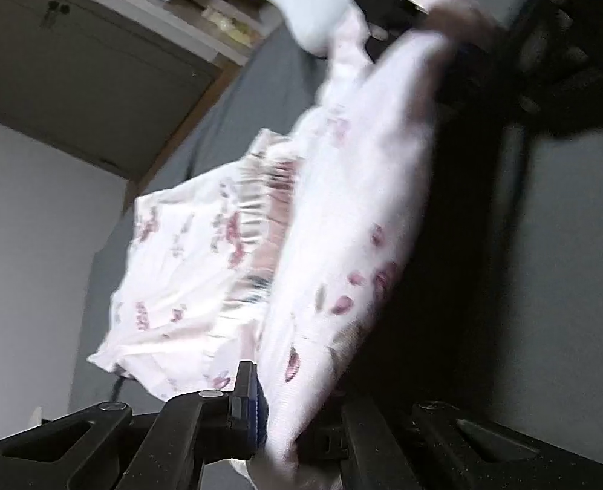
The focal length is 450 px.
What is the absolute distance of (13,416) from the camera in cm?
139.2

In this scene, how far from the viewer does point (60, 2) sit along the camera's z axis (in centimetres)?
168.7

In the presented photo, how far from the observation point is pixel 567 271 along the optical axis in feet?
0.595

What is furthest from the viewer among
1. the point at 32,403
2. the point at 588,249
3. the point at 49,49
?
the point at 49,49

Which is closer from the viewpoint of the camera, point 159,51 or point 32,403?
point 32,403

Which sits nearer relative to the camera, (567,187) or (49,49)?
(567,187)

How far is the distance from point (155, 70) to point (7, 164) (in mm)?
911

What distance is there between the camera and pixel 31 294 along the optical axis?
1.737m

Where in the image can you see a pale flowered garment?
[349,233]

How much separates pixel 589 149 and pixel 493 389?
12.6 cm

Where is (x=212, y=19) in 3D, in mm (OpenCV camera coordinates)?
(-337, -900, 1628)

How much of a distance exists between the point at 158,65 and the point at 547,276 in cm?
224.6

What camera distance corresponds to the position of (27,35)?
5.773 feet

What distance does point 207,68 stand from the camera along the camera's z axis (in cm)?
213.6

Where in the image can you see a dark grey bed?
(246, 100)

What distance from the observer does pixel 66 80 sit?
6.607 feet

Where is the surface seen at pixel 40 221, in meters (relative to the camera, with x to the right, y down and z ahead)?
(-1.268, -0.127, 1.966)

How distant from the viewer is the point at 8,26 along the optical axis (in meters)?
1.695

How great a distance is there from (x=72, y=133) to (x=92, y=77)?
39.0 centimetres

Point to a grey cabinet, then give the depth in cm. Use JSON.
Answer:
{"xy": [28, 52], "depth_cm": 183.2}
